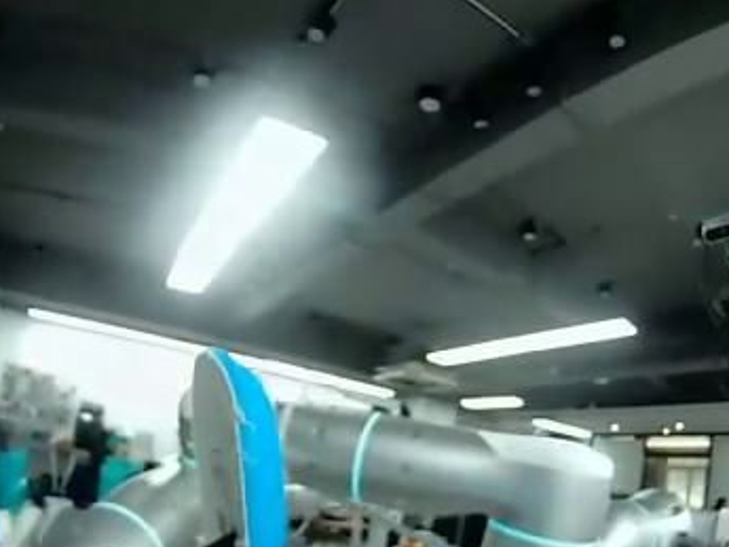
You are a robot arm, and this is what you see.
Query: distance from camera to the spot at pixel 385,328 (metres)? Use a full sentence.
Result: In this image, the depth of the spot at pixel 385,328 is roughly 5.114 metres.
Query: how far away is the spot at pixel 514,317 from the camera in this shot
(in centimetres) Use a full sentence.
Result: The camera is separated from the spot at pixel 514,317 by 429.4 centimetres.
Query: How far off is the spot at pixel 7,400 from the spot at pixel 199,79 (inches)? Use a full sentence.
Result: As the crow flies, the spot at pixel 199,79 to the spot at pixel 7,400 is 162.5 inches.
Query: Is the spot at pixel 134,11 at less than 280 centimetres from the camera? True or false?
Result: True.
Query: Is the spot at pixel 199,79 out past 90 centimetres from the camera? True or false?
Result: True.
